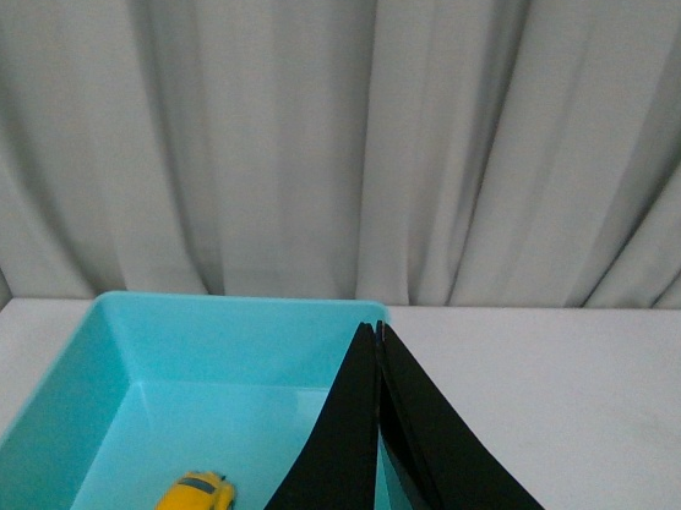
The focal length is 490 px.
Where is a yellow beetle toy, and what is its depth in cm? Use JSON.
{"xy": [196, 493], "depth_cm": 32.9}
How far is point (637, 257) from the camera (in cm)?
49.8
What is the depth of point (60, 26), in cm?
37.4
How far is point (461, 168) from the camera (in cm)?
44.4
